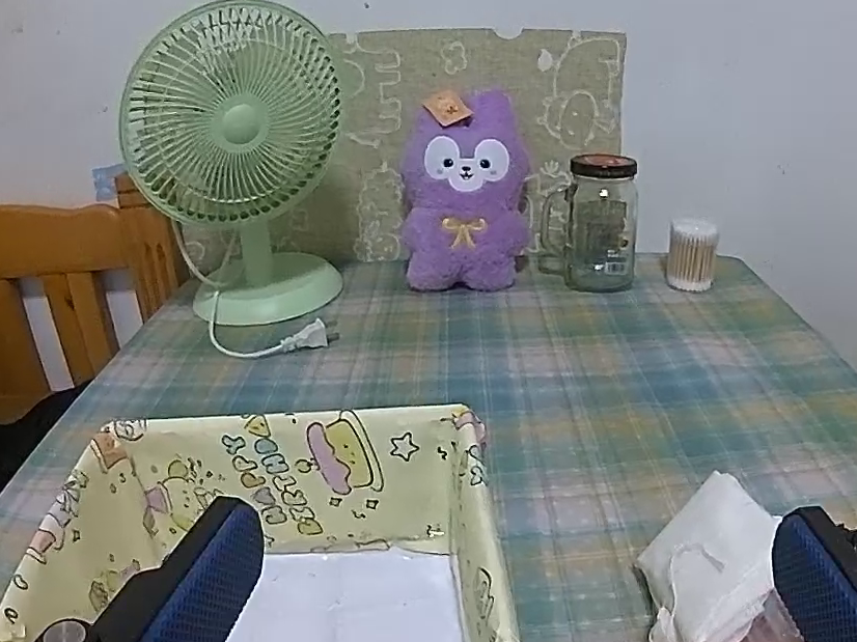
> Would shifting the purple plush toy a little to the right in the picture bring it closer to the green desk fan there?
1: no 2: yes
1: no
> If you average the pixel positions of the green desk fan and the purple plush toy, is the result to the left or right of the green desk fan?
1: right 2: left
1: right
